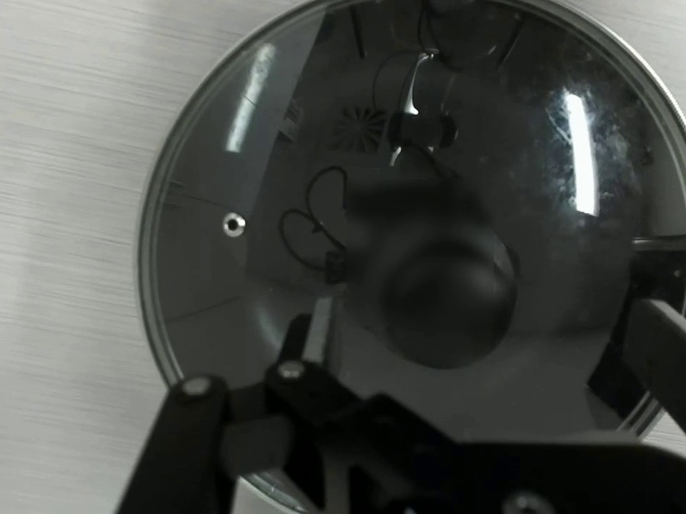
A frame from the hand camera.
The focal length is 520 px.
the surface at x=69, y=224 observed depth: 34.9cm
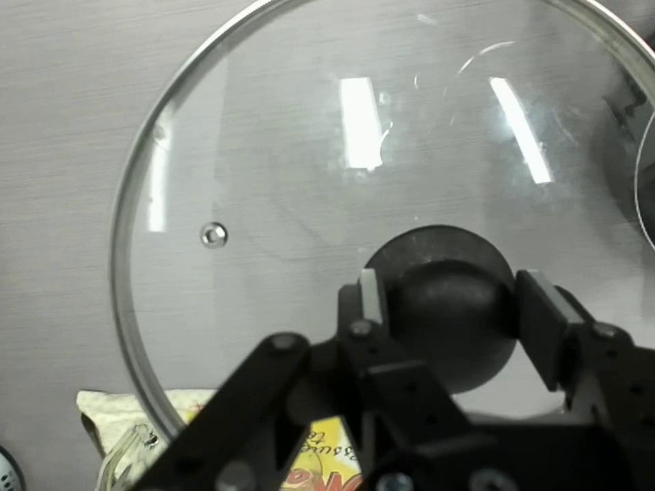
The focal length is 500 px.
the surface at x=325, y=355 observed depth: 12.3cm
